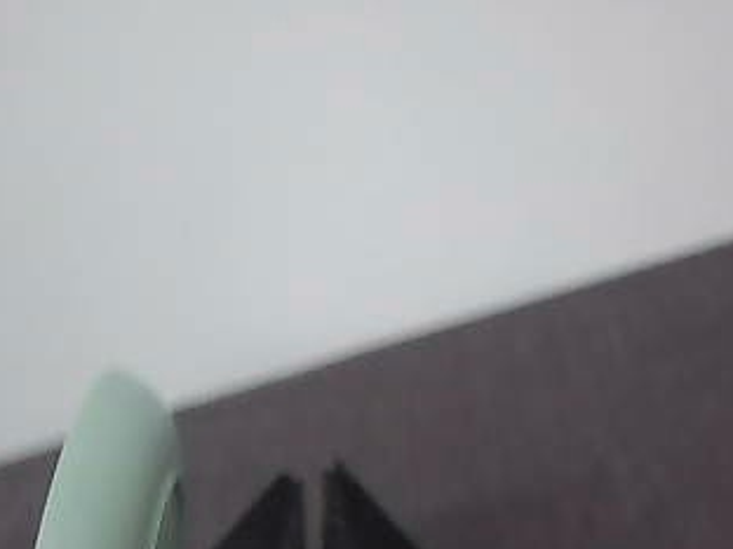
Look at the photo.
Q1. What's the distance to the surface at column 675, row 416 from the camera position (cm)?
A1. approx. 59.7 centimeters

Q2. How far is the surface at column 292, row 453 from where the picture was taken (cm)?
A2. approx. 69.0 centimeters

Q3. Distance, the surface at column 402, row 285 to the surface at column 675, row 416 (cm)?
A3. approx. 25.7 centimeters

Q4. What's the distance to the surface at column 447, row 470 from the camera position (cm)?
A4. approx. 61.5 centimeters

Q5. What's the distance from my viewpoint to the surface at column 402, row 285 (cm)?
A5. approx. 79.9 centimeters

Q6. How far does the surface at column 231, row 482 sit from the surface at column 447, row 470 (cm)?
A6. approx. 15.0 centimeters

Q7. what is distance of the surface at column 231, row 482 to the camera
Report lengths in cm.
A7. approx. 68.0 centimeters

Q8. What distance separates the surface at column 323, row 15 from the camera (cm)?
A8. approx. 73.1 centimeters

